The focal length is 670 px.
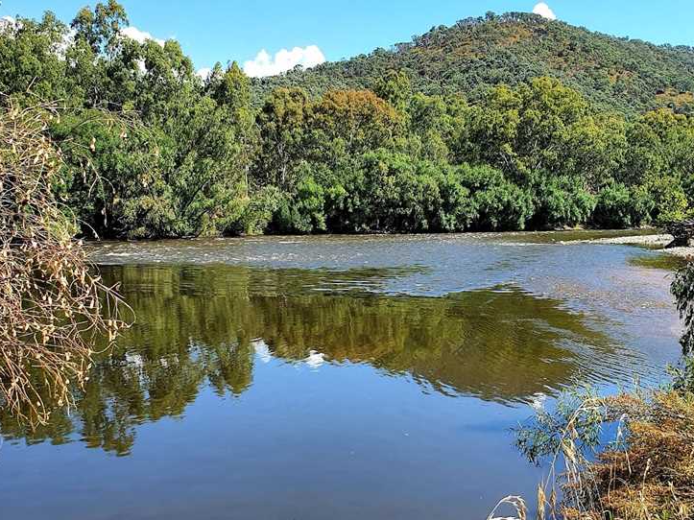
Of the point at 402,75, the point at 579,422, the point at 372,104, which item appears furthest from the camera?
the point at 402,75

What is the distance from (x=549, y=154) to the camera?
188 ft

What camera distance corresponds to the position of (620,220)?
2280 inches

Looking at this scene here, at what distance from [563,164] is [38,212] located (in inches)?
2324

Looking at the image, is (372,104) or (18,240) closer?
(18,240)

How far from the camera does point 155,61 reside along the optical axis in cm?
4496

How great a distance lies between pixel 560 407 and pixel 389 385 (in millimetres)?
3422

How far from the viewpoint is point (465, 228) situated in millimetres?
52284

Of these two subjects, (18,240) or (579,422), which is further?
(579,422)

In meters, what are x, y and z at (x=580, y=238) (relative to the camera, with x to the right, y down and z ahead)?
(15.58, -1.44, 44.40)

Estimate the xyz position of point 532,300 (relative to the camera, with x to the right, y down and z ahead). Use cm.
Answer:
(529, 117, 1903)

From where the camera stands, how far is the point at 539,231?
5245 centimetres

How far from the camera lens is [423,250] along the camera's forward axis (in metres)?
35.1

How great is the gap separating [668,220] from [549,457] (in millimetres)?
4758

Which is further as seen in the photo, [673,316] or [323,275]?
[323,275]

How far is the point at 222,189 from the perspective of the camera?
145ft

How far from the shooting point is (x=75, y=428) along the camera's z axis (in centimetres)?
923

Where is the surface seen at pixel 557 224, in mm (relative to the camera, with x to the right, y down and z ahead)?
(17542, -3004, 55514)

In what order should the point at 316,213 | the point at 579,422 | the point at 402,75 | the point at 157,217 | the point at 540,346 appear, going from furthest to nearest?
1. the point at 402,75
2. the point at 316,213
3. the point at 157,217
4. the point at 540,346
5. the point at 579,422

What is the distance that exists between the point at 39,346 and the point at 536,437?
6.16m

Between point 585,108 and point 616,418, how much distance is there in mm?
57773

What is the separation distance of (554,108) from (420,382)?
51244 mm

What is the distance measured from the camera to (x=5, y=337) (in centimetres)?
421
